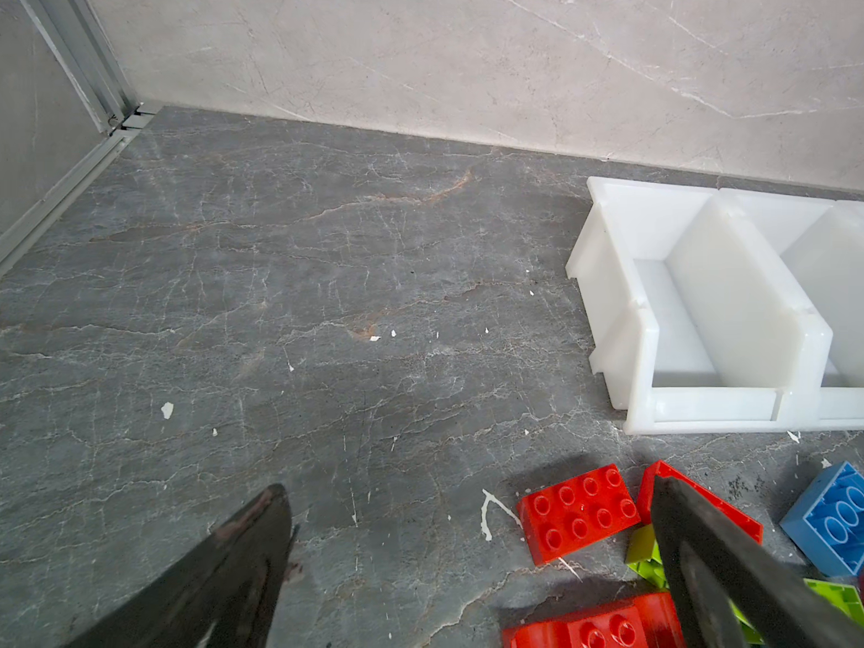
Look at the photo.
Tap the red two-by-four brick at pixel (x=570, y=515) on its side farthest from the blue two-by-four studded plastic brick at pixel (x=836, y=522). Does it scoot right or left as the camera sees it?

right

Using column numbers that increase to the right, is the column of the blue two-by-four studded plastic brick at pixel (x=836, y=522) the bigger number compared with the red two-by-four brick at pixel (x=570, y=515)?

yes

